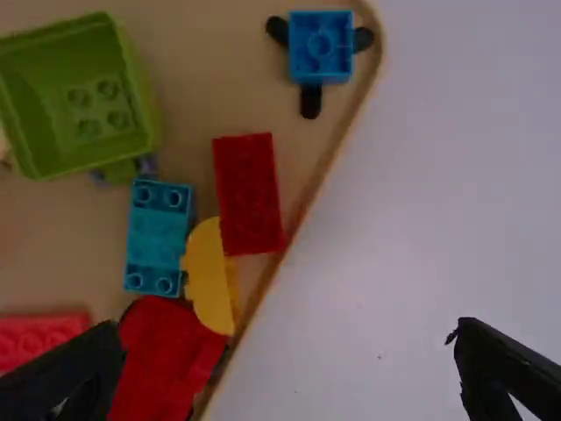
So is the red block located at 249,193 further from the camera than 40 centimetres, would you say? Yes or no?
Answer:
no
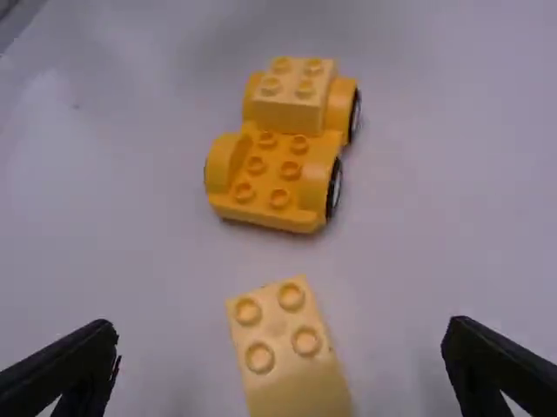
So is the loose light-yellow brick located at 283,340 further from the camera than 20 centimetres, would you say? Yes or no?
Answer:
no
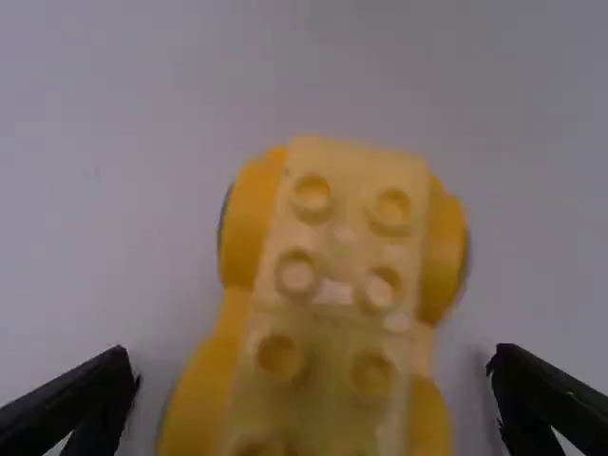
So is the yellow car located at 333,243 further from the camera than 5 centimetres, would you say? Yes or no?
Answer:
yes
